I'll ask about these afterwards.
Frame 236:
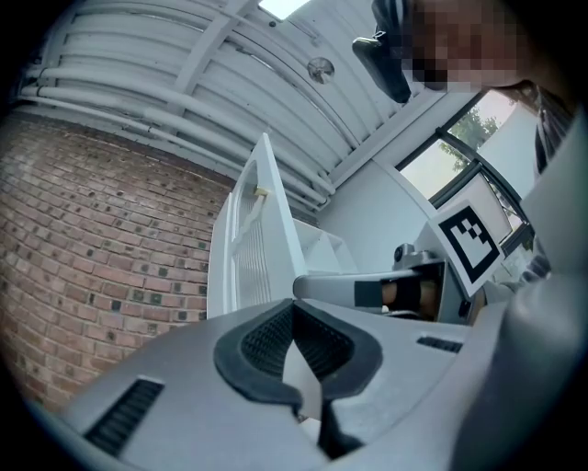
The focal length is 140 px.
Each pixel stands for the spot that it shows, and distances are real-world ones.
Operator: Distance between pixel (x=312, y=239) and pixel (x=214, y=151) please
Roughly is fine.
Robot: 105 centimeters.
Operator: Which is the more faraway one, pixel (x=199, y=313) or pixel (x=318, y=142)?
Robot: Pixel (x=318, y=142).
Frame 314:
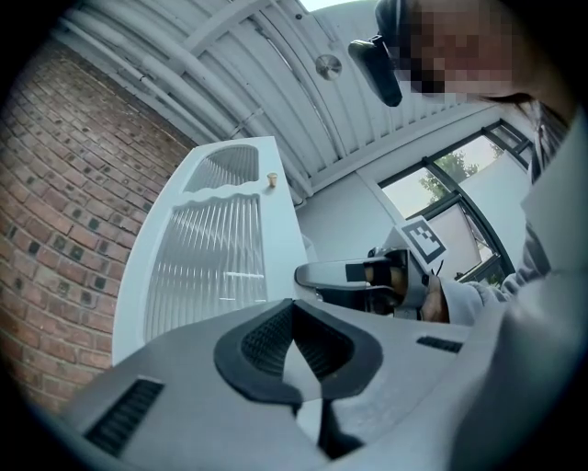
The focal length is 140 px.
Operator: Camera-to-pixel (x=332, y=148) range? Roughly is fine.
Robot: 153 centimeters.
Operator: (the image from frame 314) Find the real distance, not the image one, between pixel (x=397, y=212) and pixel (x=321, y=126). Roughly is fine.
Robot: 121 centimeters.
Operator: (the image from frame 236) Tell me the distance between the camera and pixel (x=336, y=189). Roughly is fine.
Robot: 183 centimeters.
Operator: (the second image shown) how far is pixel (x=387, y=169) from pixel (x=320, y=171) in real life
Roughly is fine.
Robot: 90 centimeters.
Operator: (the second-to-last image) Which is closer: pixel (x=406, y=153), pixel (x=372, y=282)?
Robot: Pixel (x=372, y=282).
